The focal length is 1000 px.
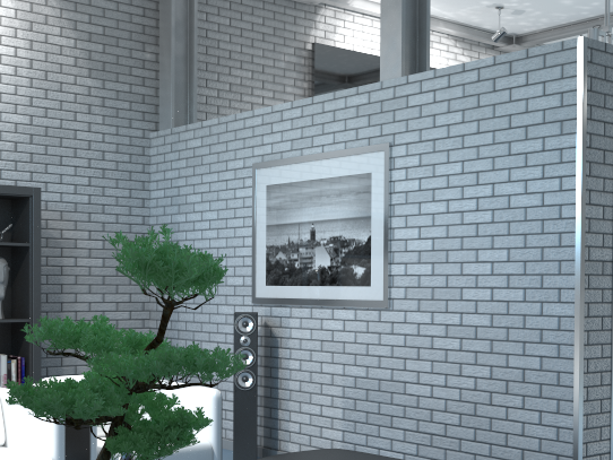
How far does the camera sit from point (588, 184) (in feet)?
16.5

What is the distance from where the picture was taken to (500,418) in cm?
535

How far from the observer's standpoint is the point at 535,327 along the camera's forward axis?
518 centimetres

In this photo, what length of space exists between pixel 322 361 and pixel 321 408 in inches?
12.5

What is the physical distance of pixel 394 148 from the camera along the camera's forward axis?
615cm

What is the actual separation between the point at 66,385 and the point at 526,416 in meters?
3.71

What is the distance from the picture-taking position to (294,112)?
6.99m

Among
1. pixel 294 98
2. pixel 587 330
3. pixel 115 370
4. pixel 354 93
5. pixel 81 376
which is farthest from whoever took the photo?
pixel 294 98

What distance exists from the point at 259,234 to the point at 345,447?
1.71 m

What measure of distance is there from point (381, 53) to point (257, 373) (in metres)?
2.34

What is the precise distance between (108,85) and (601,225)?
4708mm

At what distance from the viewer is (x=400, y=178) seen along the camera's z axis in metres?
6.09

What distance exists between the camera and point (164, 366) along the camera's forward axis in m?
1.89

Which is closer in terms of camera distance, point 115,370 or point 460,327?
point 115,370

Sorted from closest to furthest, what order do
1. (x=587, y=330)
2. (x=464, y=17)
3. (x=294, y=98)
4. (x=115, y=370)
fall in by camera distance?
(x=115, y=370) < (x=587, y=330) < (x=294, y=98) < (x=464, y=17)

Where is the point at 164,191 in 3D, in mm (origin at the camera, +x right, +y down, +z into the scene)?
(-1150, -306, 8408)

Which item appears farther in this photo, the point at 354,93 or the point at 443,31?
the point at 443,31

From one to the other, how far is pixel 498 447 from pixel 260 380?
7.58 feet

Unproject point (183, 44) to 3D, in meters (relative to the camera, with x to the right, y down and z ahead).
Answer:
(-1.00, -1.53, 8.62)

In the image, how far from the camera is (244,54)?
9.24m

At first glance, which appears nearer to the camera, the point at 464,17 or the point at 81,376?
the point at 81,376

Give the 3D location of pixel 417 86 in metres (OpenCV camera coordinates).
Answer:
(0.66, -0.85, 6.00)

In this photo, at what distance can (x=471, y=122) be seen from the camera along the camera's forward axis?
222 inches
